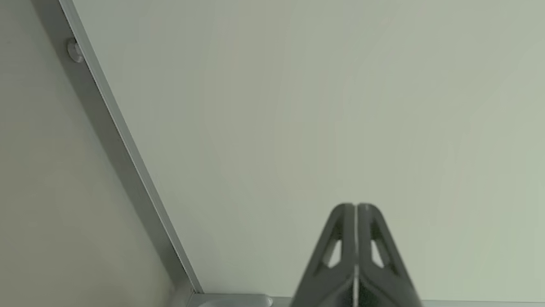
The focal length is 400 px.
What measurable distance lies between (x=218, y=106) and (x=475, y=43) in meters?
0.386

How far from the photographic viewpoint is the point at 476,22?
1.594ft

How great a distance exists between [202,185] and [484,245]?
53.7 centimetres

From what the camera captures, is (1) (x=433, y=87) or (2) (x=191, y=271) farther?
(2) (x=191, y=271)

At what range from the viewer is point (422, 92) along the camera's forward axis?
1.828 feet

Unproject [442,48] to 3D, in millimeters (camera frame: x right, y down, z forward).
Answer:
(227, -142, 515)

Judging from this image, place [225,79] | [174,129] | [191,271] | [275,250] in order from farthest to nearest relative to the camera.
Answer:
[191,271], [275,250], [174,129], [225,79]

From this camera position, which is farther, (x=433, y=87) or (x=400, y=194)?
(x=400, y=194)

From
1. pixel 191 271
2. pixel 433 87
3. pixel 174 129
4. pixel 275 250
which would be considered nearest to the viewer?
pixel 433 87

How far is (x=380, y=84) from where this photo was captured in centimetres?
56.8

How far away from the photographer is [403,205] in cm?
67.6

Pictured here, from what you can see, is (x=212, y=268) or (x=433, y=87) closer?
(x=433, y=87)

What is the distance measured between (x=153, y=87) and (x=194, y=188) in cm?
19.7

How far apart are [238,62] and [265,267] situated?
44.7 centimetres

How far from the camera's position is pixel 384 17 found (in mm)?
517

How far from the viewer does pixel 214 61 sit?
61.3cm

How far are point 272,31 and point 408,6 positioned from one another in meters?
0.184

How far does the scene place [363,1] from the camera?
0.514m

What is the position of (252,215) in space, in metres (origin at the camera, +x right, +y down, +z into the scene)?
(-0.035, 0.118, 0.769)

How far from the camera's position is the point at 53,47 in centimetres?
68.8

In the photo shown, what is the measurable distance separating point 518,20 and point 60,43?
67.6 cm

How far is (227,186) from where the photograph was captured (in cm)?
74.3

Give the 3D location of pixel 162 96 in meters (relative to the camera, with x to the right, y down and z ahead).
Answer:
(-0.167, -0.088, 0.667)
